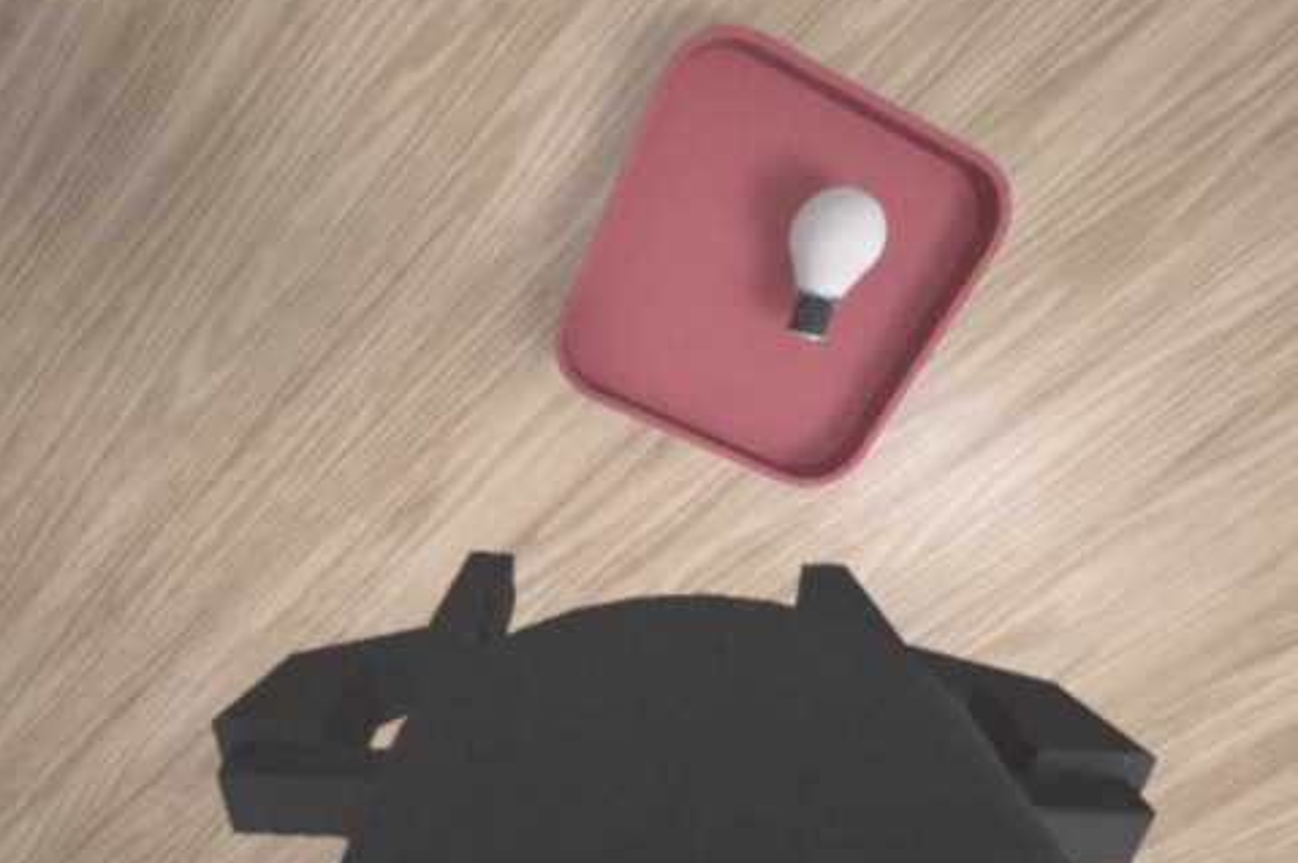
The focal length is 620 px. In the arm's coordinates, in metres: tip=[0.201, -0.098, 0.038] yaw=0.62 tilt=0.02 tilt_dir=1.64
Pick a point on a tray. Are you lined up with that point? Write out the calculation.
Tray: pixel (726, 261)
Spot straight below the gripper: (640, 454)
Gap right in the picture ≈ 0.021 m
Gap up in the picture ≈ 0.061 m
Picture right, in the arm's axes = (cos(yaw), sin(yaw)) = (cos(0.62), sin(0.62)) = (0.814, 0.581)
Picture up, in the arm's axes = (-sin(yaw), cos(yaw)) = (-0.581, 0.814)
Move = gap right * picture right + gap up * picture up = 0.021 * (0.814, 0.581) + 0.061 * (-0.581, 0.814) = (-0.018, 0.062) m
Goal = tip + move = (0.201, -0.098) + (-0.018, 0.062) = (0.183, -0.036) m
Distance to move = sqrt((-0.018)^2 + 0.062^2) = 0.065 m
Lined up (within 0.02 m)? 0.065 >= 0.02, so no
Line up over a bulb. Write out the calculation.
Bulb: pixel (832, 253)
Spot straight below the gripper: (640, 454)
Gap right in the picture ≈ 0.044 m
Gap up in the picture ≈ 0.065 m
Picture right, in the arm's axes = (cos(yaw), sin(yaw)) = (cos(0.62), sin(0.62)) = (0.814, 0.581)
Picture up, in the arm's axes = (-sin(yaw), cos(yaw)) = (-0.581, 0.814)
Move = gap right * picture right + gap up * picture up = 0.044 * (0.814, 0.581) + 0.065 * (-0.581, 0.814) = (-0.002, 0.078) m
Goal = tip + move = (0.201, -0.098) + (-0.002, 0.078) = (0.199, -0.020) m
Distance to move = sqrt((-0.002)^2 + 0.078^2) = 0.078 m
Lined up before the move (within 0.02 m)? 0.078 >= 0.02, so no
